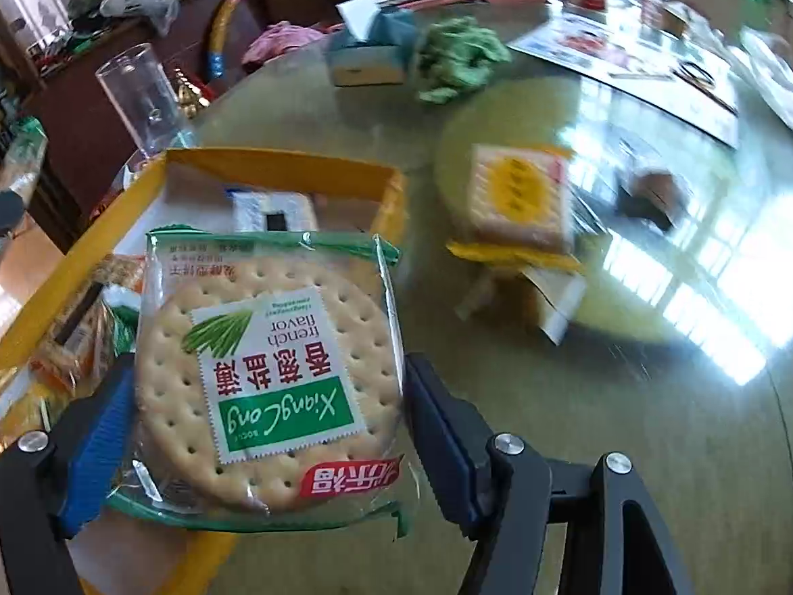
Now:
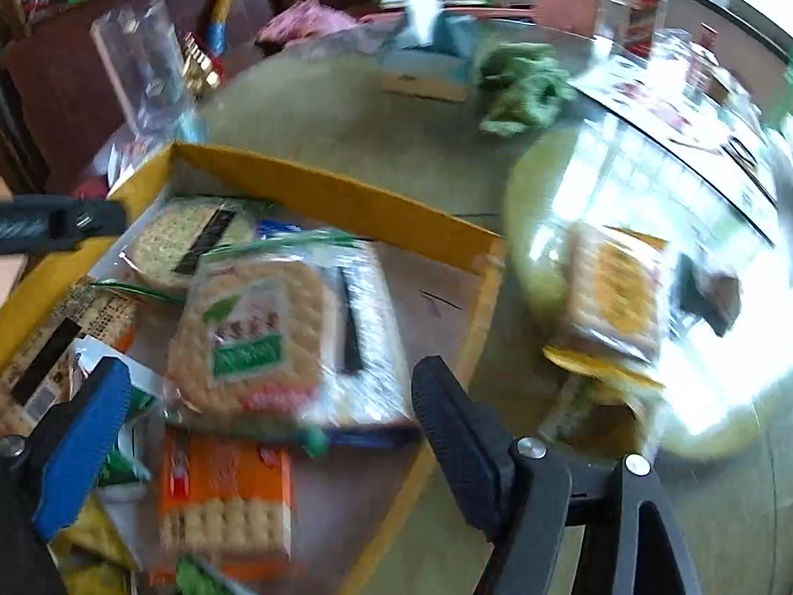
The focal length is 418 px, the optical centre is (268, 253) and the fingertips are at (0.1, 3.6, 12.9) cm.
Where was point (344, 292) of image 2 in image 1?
[283, 230]
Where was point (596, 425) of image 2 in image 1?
[505, 302]
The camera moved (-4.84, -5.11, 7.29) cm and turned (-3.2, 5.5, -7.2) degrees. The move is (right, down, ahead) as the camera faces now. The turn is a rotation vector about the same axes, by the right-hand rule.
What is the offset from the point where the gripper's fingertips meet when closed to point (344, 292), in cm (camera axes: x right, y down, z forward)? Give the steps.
Match in image 1: (283, 230)
Lens distortion: small
Corrected for the turn = (283, 230) rotated by (3.2, -5.5, 7.2) degrees = (247, 206)
Shift in x = 247 - 344 = -97 px
Pixels from centre = 247 - 268 = -21 px
Depth = (focal length * move right - pixels from centre * move ahead) / shift = (418 * (-4.84) - (-21) * 7.29) / (-97) = (-2023.12 - (-153.09)) / (-97) = -1870.03 / (-97) = 19.3 cm
Right of the camera = (x - centre x) * depth / focal length = (344 - 268) * 19.3 / 418 = 3.5 cm
Down from the camera = (y - centre y) * depth / focal length = (292 - 253) * 19.3 / 418 = 1.8 cm
Offset = (right, down, depth) - fingertips = (3.5, 1.8, 19.3) - (0.1, 3.6, 12.9) = (3.4, -1.8, 6.4) cm
Between the fingers? no
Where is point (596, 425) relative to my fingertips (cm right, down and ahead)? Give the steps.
Match in image 1: (505, 302)
Lens distortion: too large to triangulate
Estimated depth ≈ 13.5 cm
Right of the camera ≈ 15.0 cm
Down from the camera ≈ 7.9 cm
Offset = (right, down, depth) - fingertips = (15.0, 7.9, 13.5) - (0.1, 3.6, 12.9) = (14.9, 4.3, 0.6) cm
Between the fingers? no
